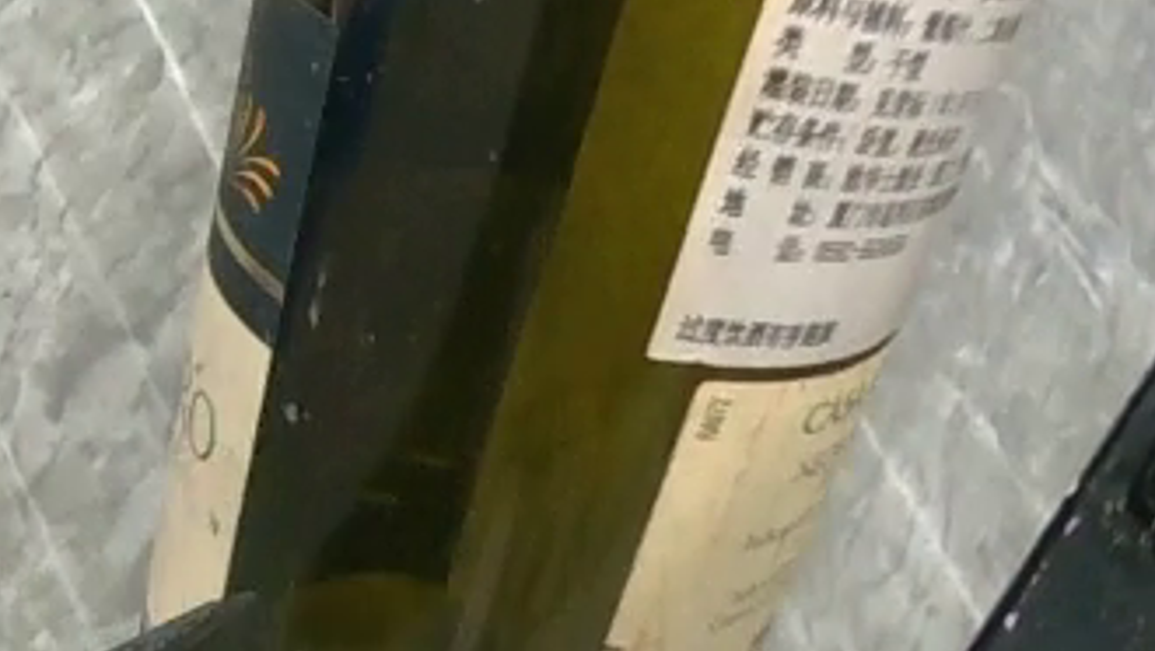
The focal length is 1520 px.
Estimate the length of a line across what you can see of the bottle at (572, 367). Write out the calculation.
Actual span ≈ 6.5 cm
Edges: (198, 293), (851, 423)
Apparent span = sqrt((851 - 198)^2 + (423 - 293)^2) = 666 px
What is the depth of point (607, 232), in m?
0.128
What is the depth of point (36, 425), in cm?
34.6
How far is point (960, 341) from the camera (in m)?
0.453
